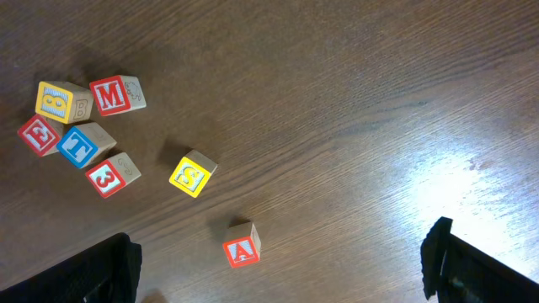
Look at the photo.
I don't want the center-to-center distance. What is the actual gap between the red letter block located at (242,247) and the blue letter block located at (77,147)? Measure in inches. Approximately 5.8 inches.
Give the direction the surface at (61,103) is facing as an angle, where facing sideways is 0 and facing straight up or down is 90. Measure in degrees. Approximately 89°.
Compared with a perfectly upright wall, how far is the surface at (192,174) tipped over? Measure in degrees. Approximately 89°.
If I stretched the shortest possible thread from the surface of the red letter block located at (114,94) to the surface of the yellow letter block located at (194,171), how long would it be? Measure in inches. Approximately 2.4 inches.
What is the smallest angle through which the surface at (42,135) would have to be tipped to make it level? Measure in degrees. Approximately 0°.
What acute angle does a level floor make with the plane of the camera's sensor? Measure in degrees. Approximately 13°.
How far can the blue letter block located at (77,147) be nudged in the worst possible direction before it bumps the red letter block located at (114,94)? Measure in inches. Approximately 1.1 inches.
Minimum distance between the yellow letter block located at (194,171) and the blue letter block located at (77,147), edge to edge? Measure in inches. Approximately 2.8 inches.
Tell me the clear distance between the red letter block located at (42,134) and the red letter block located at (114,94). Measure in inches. Approximately 1.7 inches.
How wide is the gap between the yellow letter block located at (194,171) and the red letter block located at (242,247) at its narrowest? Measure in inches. Approximately 2.1 inches.
